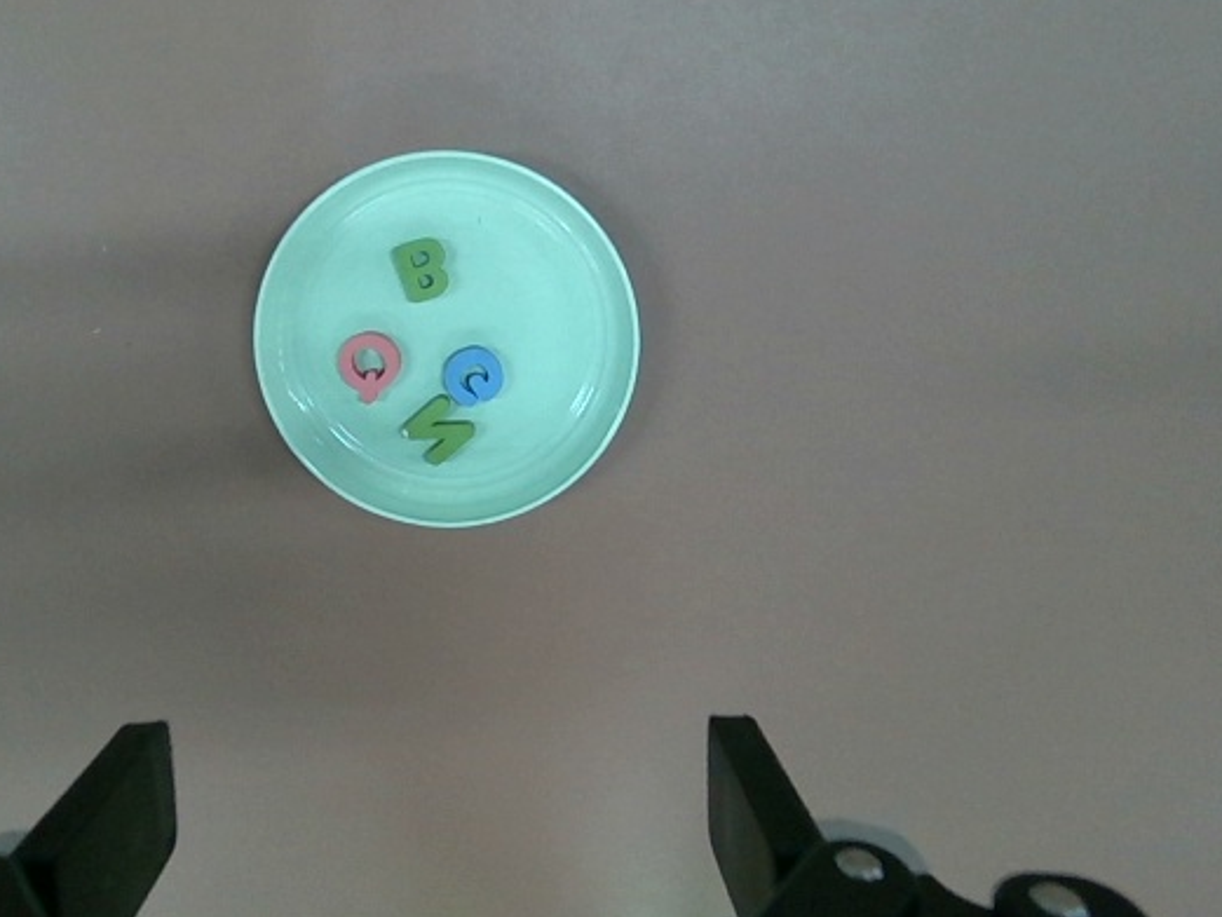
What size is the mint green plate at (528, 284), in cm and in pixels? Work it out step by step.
Physical size ≈ 19.8 cm
Edge pixels: (254, 340), (639, 340)
Apparent size = 639 − 254 = 385 px
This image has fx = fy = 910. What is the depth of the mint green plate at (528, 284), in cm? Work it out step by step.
Distance from the camera = focal length × physical size / apparent size = 910 × 19.8 / 385 = 46.8 cm
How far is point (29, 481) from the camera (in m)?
0.52
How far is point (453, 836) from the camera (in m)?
0.58
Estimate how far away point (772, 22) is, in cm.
44.9
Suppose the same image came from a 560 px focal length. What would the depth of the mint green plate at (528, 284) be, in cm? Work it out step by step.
Distance from the camera = focal length × physical size / apparent size = 560 × 19.8 / 385 = 28.8 cm
